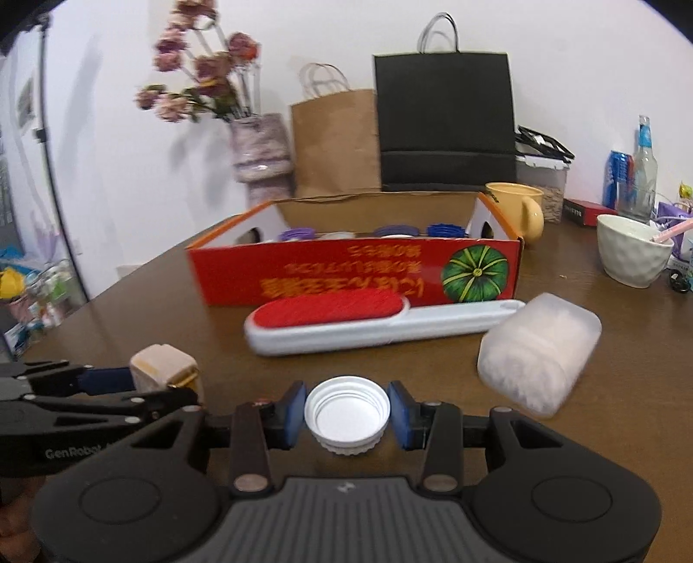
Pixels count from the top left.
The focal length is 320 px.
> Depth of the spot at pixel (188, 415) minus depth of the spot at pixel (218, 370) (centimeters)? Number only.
-16.0
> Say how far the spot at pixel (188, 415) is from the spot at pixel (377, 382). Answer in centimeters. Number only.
15.1
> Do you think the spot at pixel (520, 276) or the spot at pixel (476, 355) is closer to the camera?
spot at pixel (476, 355)
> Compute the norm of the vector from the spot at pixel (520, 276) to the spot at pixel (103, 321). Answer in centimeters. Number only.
53.4
